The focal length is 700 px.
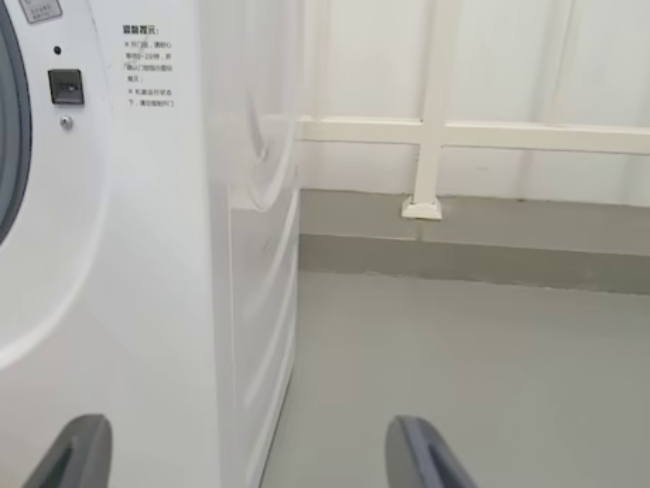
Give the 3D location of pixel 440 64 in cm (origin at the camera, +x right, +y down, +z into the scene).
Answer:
(18.1, -28.9, 121.5)

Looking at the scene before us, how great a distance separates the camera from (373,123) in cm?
124.8

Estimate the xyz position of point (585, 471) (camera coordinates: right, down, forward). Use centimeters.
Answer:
(28.6, 25.2, 80.2)

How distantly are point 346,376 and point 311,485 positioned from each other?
0.226m

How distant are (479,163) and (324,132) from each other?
347mm

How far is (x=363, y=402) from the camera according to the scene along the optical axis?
909 mm

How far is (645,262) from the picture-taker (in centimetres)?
121.5

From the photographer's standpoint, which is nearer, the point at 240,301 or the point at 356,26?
the point at 240,301

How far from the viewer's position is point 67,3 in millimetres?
414

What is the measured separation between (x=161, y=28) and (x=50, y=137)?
112mm

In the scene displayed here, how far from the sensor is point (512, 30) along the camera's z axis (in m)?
1.252

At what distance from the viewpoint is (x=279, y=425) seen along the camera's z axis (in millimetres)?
848

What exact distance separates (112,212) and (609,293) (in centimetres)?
99.2

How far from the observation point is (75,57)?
426mm

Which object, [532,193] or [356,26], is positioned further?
[532,193]

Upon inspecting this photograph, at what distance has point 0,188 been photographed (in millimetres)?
463

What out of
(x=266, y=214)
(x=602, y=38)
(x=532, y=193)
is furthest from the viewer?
(x=532, y=193)

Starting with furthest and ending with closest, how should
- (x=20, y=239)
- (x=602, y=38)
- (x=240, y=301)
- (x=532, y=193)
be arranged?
(x=532, y=193), (x=602, y=38), (x=240, y=301), (x=20, y=239)

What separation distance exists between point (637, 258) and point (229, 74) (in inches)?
36.93

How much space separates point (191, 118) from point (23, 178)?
13.9cm

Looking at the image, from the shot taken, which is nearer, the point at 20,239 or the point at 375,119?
the point at 20,239

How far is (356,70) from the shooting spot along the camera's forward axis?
1286 millimetres

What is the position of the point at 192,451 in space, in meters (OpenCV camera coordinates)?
(-0.101, 0.158, 0.521)
